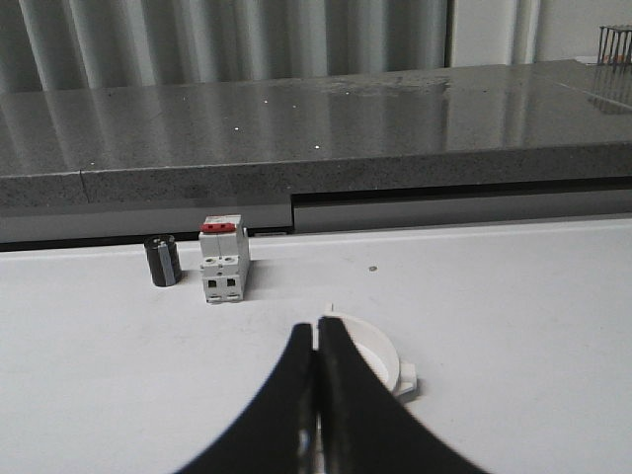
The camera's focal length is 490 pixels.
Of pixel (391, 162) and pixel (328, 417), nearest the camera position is pixel (328, 417).
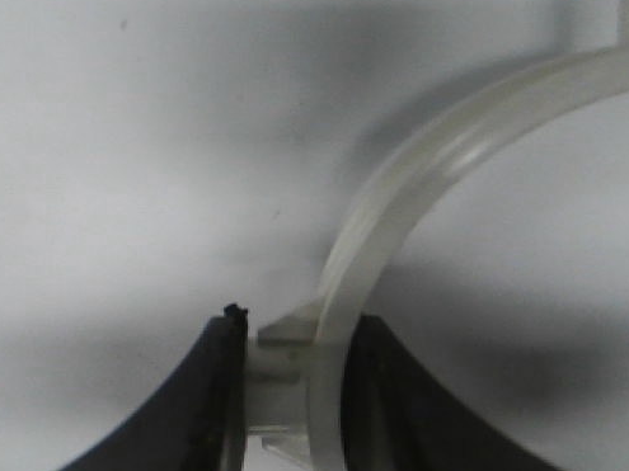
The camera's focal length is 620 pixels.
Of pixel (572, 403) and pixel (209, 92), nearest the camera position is pixel (209, 92).
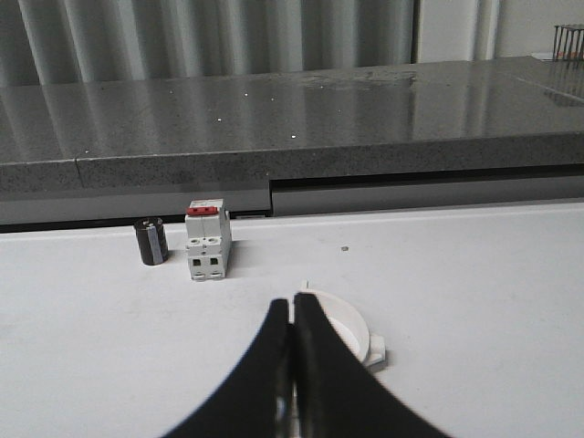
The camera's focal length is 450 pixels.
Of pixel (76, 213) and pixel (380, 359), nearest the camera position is pixel (380, 359).
